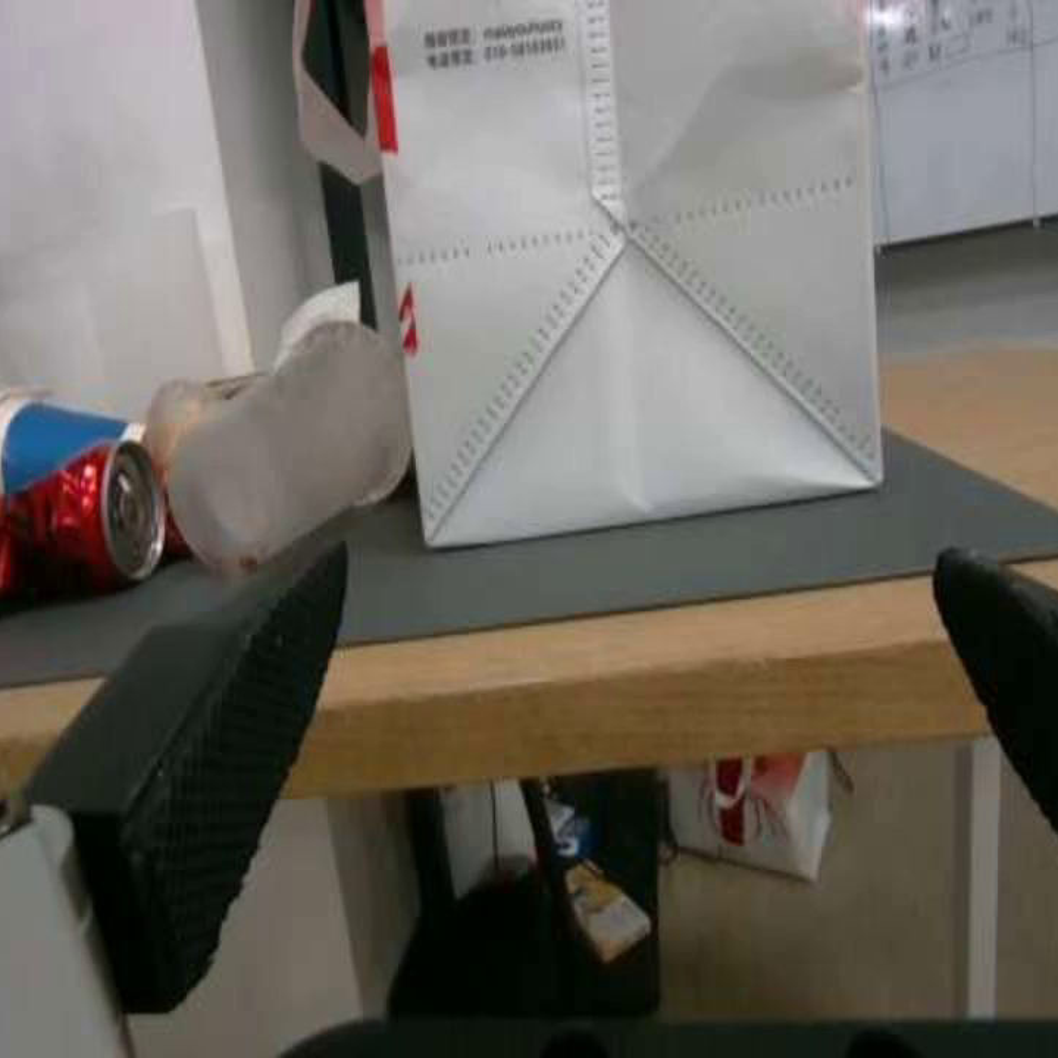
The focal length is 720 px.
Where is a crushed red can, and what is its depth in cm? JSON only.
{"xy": [83, 531], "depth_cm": 33.4}
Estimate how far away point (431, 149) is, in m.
0.296
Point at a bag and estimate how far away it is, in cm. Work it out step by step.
Pixel: (626, 185)
Endpoints: (394, 273), (872, 255)
Size in pixels = sqrt((872 - 394)^2 + (273 - 255)^2) = 478 px
True size ≈ 19.5 cm
Depth = focal length * true size / size in pixels = 720 * 19.5 / 478 = 29.4 cm
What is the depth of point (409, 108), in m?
0.294
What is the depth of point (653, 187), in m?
0.294
